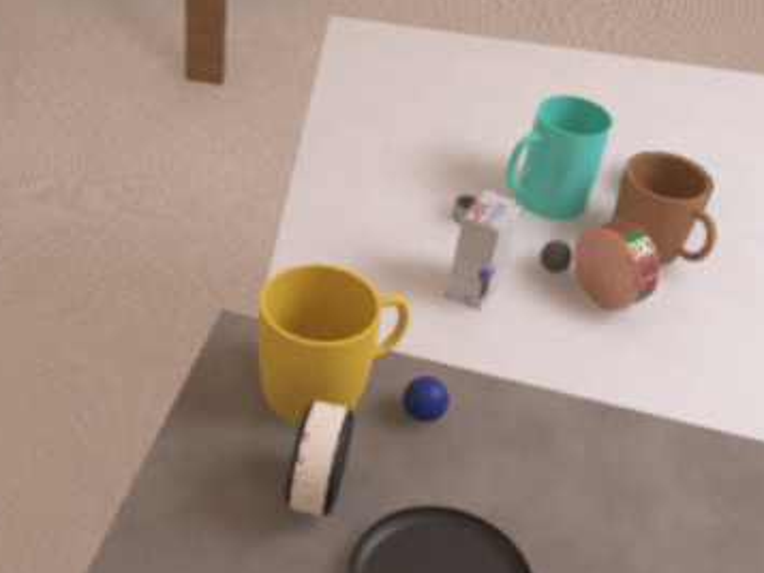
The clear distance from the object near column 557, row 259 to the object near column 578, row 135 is 7 cm.
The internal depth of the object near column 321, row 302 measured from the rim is 10 cm.
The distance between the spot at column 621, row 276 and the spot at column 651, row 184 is 18 cm.
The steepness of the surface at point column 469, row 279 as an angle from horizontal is 90°.
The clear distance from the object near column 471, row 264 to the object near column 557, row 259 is 5 cm.
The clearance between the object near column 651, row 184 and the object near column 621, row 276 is 5 cm.
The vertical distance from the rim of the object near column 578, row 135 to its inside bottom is 10 cm.
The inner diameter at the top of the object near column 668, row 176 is 8 cm.
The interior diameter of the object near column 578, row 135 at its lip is 8 cm.
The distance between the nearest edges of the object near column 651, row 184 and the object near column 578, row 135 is 3 cm.
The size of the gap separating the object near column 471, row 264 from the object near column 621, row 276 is 7 cm.
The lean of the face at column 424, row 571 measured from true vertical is 90°.
